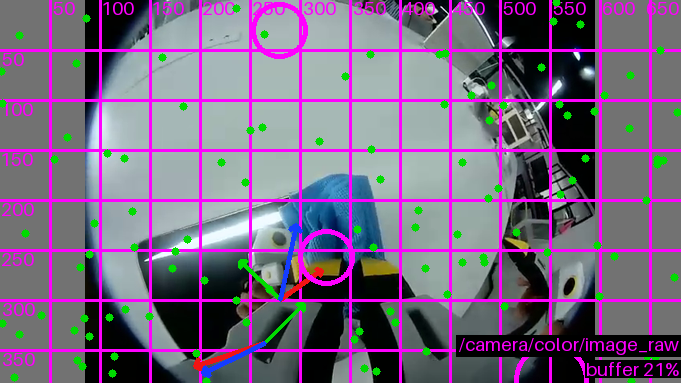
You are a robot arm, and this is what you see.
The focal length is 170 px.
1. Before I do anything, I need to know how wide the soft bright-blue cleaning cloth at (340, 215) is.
65 millimeters
